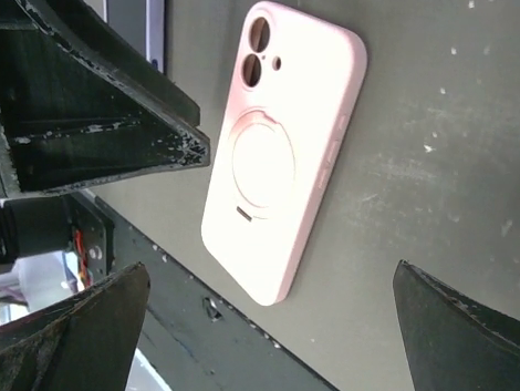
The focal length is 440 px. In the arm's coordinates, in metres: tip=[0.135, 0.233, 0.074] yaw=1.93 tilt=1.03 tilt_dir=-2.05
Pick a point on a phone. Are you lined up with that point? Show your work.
Phone: pixel (300, 65)
Going straight down, the gripper lands at: (381, 242)
Gap right in the picture ≈ -0.037 m
Gap up in the picture ≈ 0.077 m
Picture right, in the arm's axes = (cos(yaw), sin(yaw)) = (cos(1.93), sin(1.93)) = (-0.352, 0.936)
Picture up, in the arm's axes = (-sin(yaw), cos(yaw)) = (-0.936, -0.352)
Move = gap right × picture right + gap up × picture up = -0.037 × (-0.352, 0.936) + 0.077 × (-0.936, -0.352) = (-0.059, -0.062) m
Target = tip + move = (0.135, 0.233) + (-0.059, -0.062) = (0.076, 0.171) m
Distance to move = √((-0.059)² + (-0.062)²) = 0.086 m
Lined up (within 0.02 m)? 0.086 ≥ 0.02, so no
